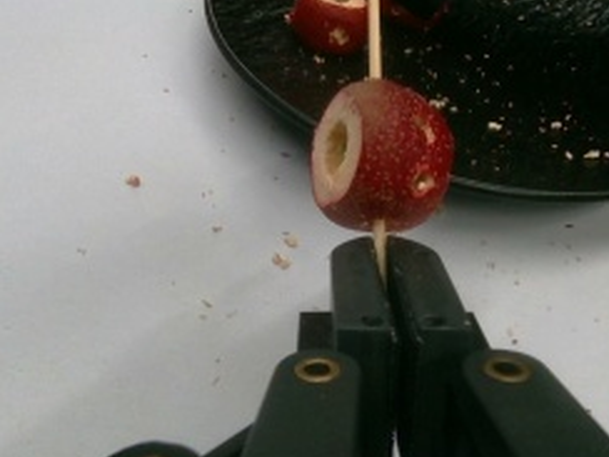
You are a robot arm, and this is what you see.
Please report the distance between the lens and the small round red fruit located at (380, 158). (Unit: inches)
Approximately 3.5 inches.
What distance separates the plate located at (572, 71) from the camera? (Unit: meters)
Approximately 0.224 meters.
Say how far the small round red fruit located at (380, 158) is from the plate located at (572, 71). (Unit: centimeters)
Approximately 17.5 centimeters.
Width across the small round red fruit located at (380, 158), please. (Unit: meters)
Approximately 0.025 meters.
